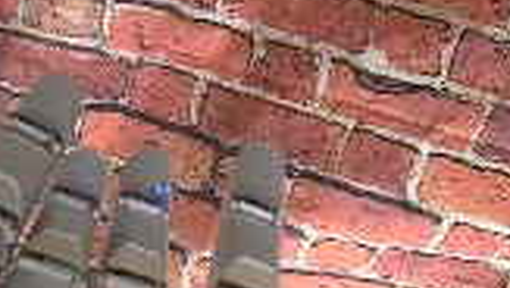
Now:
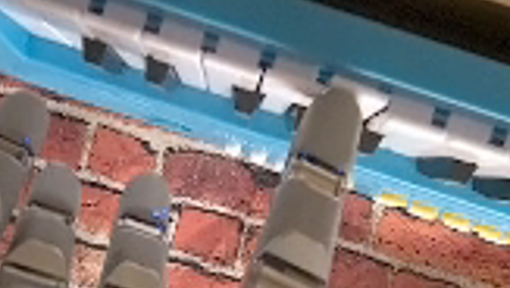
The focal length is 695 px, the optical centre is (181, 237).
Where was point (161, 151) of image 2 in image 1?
out of view
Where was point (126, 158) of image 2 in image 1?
out of view
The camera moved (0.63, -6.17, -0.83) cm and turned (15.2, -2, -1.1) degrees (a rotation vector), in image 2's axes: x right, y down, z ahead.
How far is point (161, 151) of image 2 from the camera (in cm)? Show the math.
Same point in image 1: out of view, so can't triangulate
Depth: about 88.8 cm
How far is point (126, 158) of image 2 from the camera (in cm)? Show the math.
Same point in image 1: out of view, so can't triangulate
Depth: about 89.1 cm
